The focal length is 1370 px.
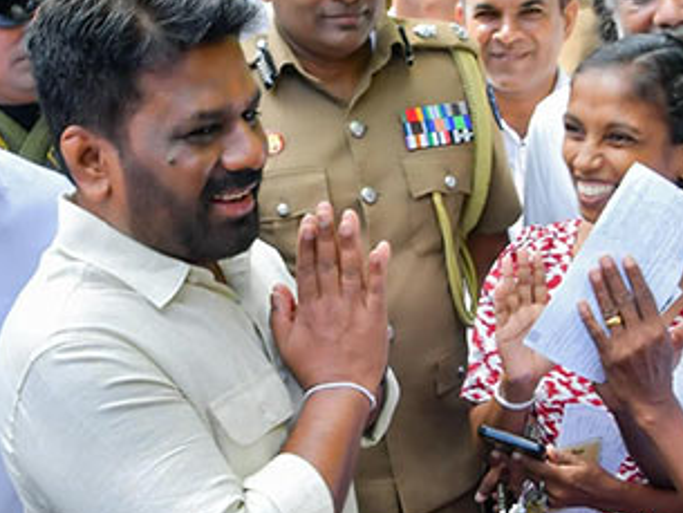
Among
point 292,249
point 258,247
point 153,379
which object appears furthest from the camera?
point 292,249

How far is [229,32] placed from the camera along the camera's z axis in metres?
2.27

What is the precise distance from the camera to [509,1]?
4.26m

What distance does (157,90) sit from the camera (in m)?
2.21

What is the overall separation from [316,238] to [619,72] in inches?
41.3

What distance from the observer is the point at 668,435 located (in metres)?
2.35

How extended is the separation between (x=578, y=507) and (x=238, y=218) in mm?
1038

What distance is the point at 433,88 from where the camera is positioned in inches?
138

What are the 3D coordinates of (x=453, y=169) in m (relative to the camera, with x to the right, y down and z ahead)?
(0.28, -0.22, 3.43)

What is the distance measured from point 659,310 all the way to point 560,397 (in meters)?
0.51

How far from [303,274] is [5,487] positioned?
97cm

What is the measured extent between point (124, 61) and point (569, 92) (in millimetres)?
1294

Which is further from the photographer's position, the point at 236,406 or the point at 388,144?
the point at 388,144

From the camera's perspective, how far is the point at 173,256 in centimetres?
228

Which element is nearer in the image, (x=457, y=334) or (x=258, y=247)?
(x=258, y=247)

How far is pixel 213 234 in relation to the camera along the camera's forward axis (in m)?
2.26

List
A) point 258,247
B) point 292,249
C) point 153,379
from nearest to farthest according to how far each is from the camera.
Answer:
point 153,379 → point 258,247 → point 292,249

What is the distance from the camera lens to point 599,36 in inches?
171

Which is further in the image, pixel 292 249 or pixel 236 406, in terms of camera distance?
pixel 292 249

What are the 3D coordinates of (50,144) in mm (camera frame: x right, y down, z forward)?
(-750, -292, 3727)

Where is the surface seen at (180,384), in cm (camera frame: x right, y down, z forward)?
(-24, 19, 214)

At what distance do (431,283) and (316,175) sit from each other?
1.25ft

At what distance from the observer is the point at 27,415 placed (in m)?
2.10
